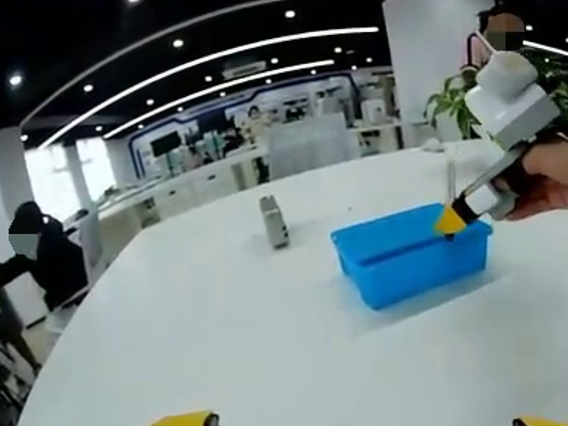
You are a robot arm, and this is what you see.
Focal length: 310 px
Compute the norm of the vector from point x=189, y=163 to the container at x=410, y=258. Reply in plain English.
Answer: Point x=189, y=163 and the container at x=410, y=258 are 5346 mm apart.
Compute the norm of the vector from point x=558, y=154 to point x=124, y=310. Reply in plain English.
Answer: Point x=558, y=154 and point x=124, y=310 are 651 mm apart.
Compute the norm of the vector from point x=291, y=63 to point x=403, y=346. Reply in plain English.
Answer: Point x=291, y=63 and point x=403, y=346 are 5455 mm apart.
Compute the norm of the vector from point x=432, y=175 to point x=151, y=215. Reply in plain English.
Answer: Point x=432, y=175 and point x=151, y=215 are 3650 mm apart.
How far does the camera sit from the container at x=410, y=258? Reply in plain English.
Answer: The container at x=410, y=258 is at a depth of 290 mm.
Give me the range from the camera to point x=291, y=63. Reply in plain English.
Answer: By my estimate, point x=291, y=63 is 4955 mm from the camera.
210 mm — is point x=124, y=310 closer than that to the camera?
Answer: No.
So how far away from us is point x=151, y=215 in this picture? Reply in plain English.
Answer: The photo places point x=151, y=215 at a depth of 3720 mm.
